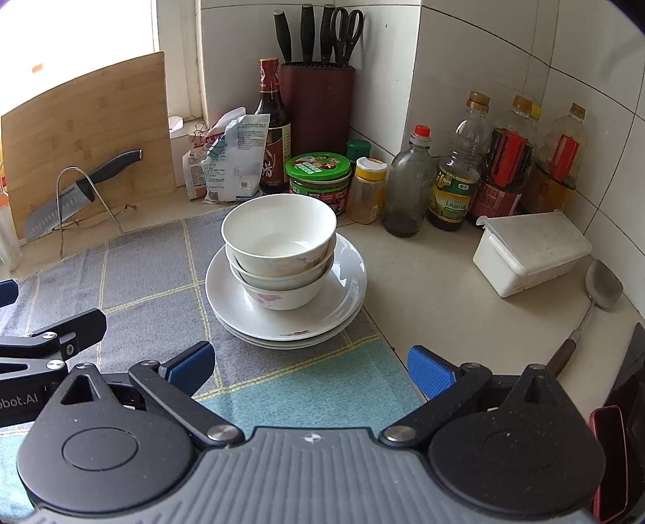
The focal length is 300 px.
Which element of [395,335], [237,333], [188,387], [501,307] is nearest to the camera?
[188,387]

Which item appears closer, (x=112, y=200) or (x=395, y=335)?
(x=395, y=335)

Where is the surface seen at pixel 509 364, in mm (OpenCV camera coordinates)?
(244, 109, 302)

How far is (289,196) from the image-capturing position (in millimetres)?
316

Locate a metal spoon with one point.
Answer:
(601,290)

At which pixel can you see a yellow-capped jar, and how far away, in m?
(369, 189), 0.437 m

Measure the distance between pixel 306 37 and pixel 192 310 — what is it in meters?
0.487

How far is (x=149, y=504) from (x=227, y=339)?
0.300 metres

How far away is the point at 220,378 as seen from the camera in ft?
0.944

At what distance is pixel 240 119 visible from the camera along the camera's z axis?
1.379ft

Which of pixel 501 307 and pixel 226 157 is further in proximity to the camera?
pixel 226 157

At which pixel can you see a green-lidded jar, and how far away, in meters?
[319,177], 0.422 meters

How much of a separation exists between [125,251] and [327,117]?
407mm

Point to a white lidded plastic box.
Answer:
[528, 250]

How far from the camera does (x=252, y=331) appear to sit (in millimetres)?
297

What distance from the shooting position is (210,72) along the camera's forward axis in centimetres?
42.6

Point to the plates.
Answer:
(343, 298)

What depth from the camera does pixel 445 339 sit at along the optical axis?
33.0cm

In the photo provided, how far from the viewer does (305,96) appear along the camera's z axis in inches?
17.19

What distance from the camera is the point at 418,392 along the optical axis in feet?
0.926

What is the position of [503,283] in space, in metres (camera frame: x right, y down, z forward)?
(0.269, 0.010, 0.360)

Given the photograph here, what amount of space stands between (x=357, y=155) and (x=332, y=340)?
29.8 centimetres

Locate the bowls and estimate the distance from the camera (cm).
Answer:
(280, 233), 32.3 cm
